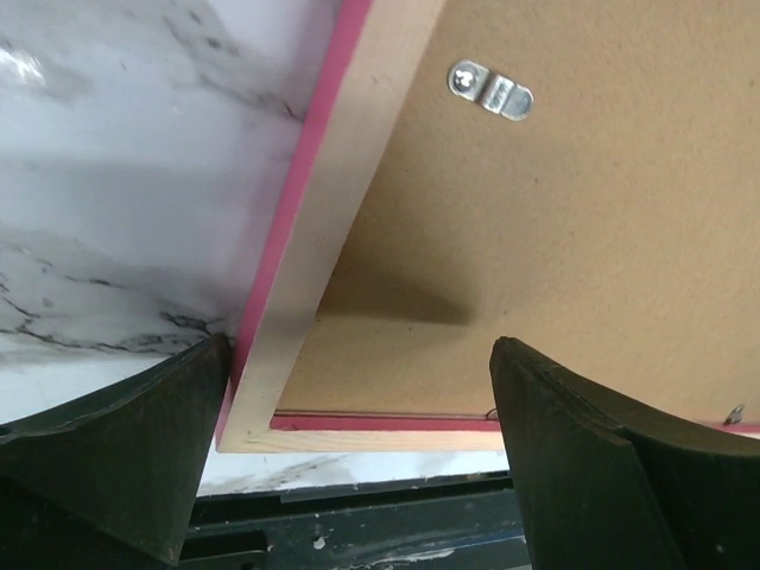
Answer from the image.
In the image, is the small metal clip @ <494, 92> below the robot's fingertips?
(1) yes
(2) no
(2)
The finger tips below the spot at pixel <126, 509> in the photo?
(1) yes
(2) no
(2)
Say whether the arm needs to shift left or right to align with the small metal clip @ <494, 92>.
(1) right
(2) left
(1)
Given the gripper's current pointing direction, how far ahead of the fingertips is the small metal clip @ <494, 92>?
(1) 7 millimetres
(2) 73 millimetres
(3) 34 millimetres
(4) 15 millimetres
(3)
